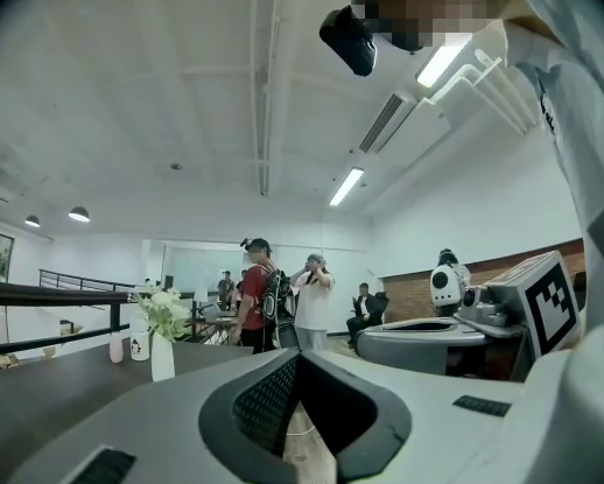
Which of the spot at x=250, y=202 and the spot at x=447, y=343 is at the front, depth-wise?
The spot at x=447, y=343
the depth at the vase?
1.3 feet
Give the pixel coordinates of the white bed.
Not in view
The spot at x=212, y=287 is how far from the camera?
15.3 feet
